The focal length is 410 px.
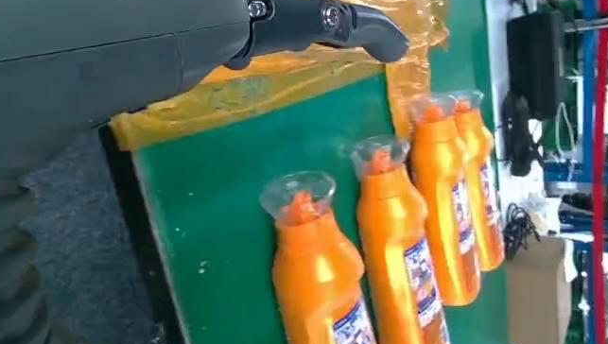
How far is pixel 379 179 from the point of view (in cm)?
42.8

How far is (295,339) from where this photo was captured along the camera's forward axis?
1.156 ft

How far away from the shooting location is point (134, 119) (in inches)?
10.20

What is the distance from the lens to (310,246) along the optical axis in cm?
33.3

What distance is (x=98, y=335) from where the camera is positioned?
98.7cm
